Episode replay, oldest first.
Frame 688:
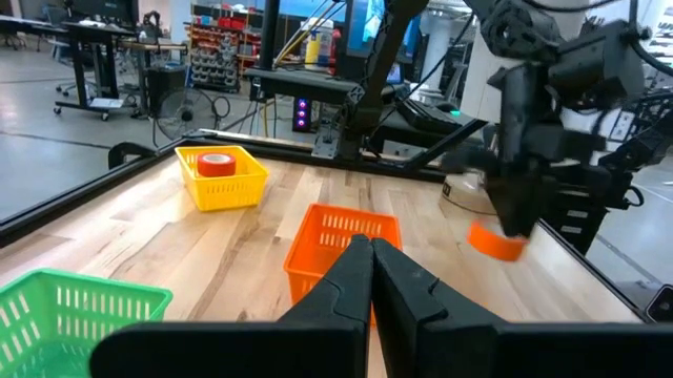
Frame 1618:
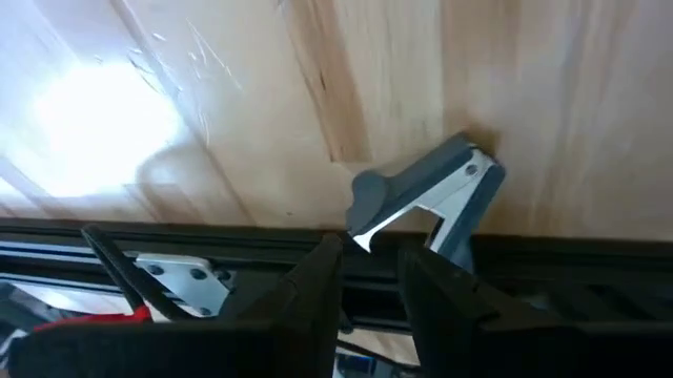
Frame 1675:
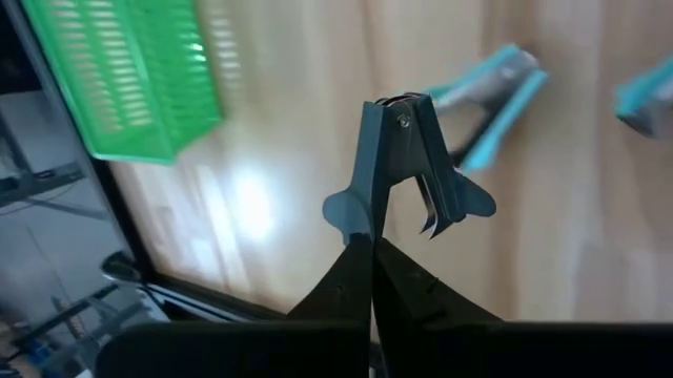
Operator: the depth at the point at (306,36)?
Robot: Depth: 0.23 m.
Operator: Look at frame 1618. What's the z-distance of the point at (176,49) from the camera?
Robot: The camera is 0.14 m from the point at (176,49).
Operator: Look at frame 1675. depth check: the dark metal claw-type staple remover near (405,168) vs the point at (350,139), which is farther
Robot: The point at (350,139), by depth.
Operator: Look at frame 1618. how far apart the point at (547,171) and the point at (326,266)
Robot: Roughly 0.11 m in a straight line.
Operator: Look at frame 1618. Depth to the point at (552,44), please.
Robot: The camera is 0.11 m from the point at (552,44).
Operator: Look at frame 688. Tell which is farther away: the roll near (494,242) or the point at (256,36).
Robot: The point at (256,36) is the farther one.
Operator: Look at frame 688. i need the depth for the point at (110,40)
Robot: Approximately 2.86 m.
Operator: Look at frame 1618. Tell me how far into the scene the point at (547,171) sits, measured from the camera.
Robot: Estimated at 0.14 m.
